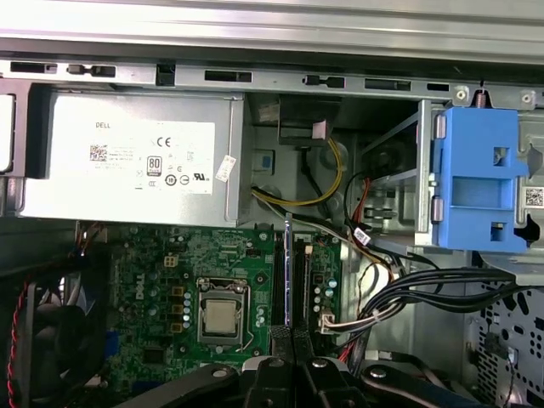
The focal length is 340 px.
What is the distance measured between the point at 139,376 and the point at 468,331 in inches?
13.68

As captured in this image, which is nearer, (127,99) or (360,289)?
(127,99)

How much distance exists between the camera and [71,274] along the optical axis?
0.25m

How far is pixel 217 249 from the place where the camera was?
342 mm

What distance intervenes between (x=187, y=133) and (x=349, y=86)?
0.10 m

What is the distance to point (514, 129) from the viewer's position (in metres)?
0.19

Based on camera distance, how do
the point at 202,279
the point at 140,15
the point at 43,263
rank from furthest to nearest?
the point at 202,279 → the point at 43,263 → the point at 140,15

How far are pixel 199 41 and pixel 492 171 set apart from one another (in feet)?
0.59

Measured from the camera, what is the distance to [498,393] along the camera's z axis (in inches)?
12.50

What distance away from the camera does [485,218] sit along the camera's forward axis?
0.615 feet

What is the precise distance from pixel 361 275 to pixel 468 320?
128 mm

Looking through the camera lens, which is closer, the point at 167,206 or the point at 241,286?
the point at 167,206

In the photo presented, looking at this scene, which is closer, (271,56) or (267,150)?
(271,56)

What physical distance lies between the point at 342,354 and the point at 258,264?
0.11 m

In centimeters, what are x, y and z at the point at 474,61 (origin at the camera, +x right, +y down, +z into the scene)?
(11.4, -8.1, 18.6)

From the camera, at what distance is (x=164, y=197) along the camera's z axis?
7.92 inches

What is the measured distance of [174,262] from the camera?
1.088ft

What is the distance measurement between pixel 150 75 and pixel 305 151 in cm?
19.1

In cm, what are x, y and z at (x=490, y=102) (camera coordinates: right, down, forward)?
(12.8, -6.1, 19.4)

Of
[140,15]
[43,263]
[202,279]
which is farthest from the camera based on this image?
[202,279]

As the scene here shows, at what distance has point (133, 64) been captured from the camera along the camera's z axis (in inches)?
7.56

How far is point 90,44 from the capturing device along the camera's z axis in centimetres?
18.5

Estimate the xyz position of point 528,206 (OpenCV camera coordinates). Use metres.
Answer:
(0.151, -0.001, 0.195)
